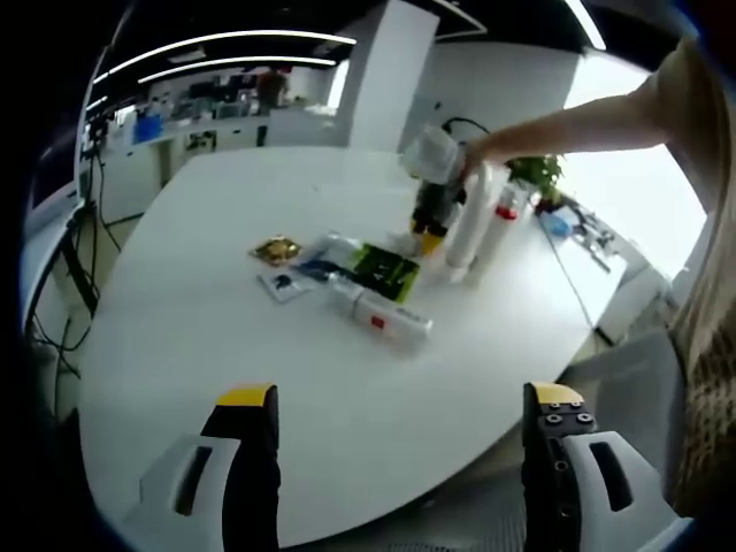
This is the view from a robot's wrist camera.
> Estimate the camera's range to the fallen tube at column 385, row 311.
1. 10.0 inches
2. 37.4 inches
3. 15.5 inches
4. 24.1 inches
1
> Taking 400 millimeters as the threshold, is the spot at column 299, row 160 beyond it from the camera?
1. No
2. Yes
2
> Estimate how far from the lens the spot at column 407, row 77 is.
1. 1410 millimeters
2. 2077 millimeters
2
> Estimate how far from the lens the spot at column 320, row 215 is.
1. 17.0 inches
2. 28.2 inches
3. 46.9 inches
1
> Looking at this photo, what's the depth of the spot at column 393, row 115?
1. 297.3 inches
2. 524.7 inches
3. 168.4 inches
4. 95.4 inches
4
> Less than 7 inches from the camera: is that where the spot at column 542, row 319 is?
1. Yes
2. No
2
